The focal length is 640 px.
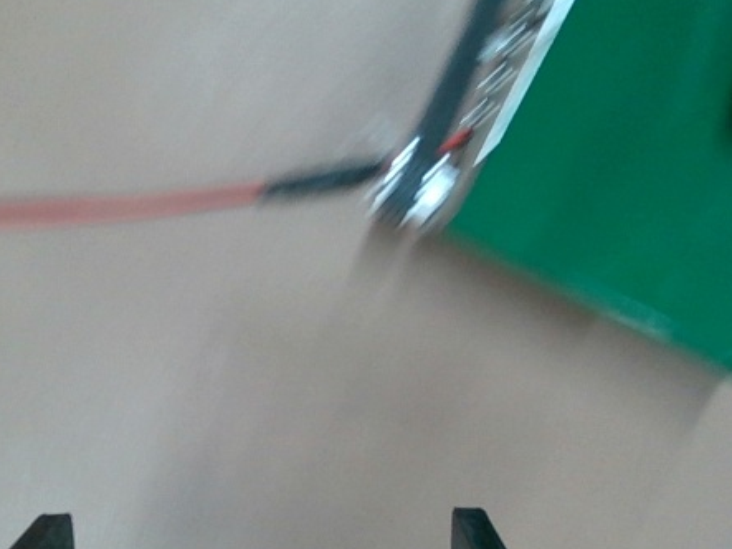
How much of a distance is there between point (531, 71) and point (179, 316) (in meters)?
0.187

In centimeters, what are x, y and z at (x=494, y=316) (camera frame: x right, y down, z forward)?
(6.1, 2.0, 31.6)

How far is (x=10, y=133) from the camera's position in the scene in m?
0.283

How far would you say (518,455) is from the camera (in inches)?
12.78

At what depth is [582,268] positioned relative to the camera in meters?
0.247

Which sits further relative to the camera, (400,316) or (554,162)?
(400,316)

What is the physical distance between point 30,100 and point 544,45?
0.223 metres

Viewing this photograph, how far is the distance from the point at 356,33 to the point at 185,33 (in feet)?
0.256

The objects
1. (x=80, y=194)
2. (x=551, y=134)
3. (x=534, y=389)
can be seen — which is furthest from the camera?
(x=534, y=389)

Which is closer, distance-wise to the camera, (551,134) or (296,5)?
(551,134)

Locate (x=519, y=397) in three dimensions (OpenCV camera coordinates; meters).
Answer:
(0.075, 0.061, 0.321)

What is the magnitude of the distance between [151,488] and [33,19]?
23.0cm

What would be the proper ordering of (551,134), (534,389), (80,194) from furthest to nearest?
1. (534,389)
2. (80,194)
3. (551,134)

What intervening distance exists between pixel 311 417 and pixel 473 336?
88 mm

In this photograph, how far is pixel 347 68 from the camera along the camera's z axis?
0.972 ft

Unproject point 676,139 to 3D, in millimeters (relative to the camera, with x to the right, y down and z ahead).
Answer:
(112, -49, 243)

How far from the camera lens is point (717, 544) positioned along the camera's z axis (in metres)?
0.340

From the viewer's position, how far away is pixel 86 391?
30.0cm

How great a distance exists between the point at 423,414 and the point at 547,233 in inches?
4.64

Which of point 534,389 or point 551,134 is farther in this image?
point 534,389

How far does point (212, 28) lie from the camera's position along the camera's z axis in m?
0.288

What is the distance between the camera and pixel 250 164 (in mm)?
296

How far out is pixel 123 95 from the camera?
287 millimetres
